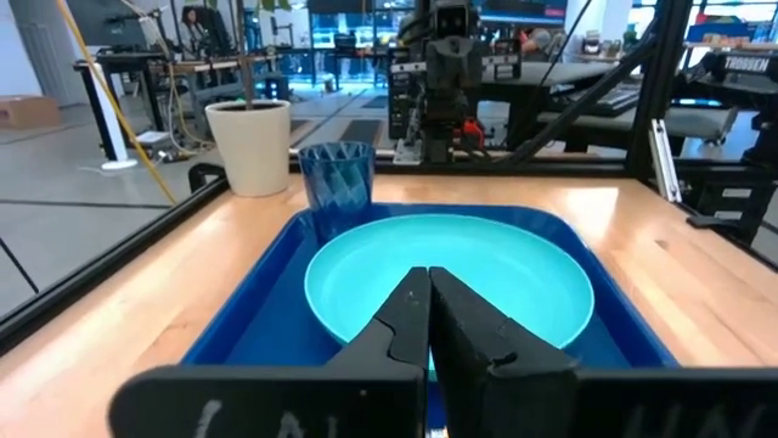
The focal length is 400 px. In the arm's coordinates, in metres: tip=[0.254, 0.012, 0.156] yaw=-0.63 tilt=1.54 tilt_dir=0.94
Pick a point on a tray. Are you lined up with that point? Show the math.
Tray: pixel (265, 332)
Going straight down, the gripper lands: below the image
Offset right in the image ≈ -0.124 m
Offset up in the image ≈ 0.183 m
Image right, in the arm's axes = (cos(yaw), sin(yaw)) = (cos(-0.63), sin(-0.63)) = (0.808, -0.589)
Image up, in the arm's axes = (-sin(yaw), cos(yaw)) = (0.589, 0.808)
Move = offset right × image right + offset up × image up = -0.124 × (0.808, -0.589) + 0.183 × (0.589, 0.808) = (0.008, 0.221) m
Goal = tip + move = (0.254, 0.012) + (0.008, 0.221) = (0.262, 0.233) m
Length of the move = √(0.008² + 0.221²) = 0.221 m
Lined up (within 0.02 m)? 0.221 ≥ 0.02, so no
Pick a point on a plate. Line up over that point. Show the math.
Plate: pixel (508, 263)
Going straight down, the gripper lands: below the image
Offset right in the image ≈ 0.108 m
Offset up in the image ≈ 0.277 m
Image right, in the arm's axes = (cos(yaw), sin(yaw)) = (cos(-0.63), sin(-0.63)) = (0.808, -0.589)
Image up, in the arm's axes = (-sin(yaw), cos(yaw)) = (0.589, 0.808)
Move = offset right × image right + offset up × image up = 0.108 × (0.808, -0.589) + 0.277 × (0.589, 0.808) = (0.250, 0.160) m
Goal = tip + move = (0.254, 0.012) + (0.250, 0.160) = (0.504, 0.172) m
Length of the move = √(0.250² + 0.160²) = 0.297 m
Lined up already (within 0.02 m)? 0.297 ≥ 0.02, so no
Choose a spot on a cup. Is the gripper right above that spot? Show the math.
Cup: pixel (338, 162)
Going straight down, the gripper lands: below the image
Offset right in the image ≈ -0.073 m
Offset up in the image ≈ 0.336 m
Image right, in the arm's axes = (cos(yaw), sin(yaw)) = (cos(-0.63), sin(-0.63)) = (0.808, -0.589)
Image up, in the arm's axes = (-sin(yaw), cos(yaw)) = (0.589, 0.808)
Move = offset right × image right + offset up × image up = -0.073 × (0.808, -0.589) + 0.336 × (0.589, 0.808) = (0.139, 0.314) m
Goal = tip + move = (0.254, 0.012) + (0.139, 0.314) = (0.393, 0.326) m
Length of the move = √(0.139² + 0.314²) = 0.343 m
Lined up (within 0.02 m)? 0.343 ≥ 0.02, so no
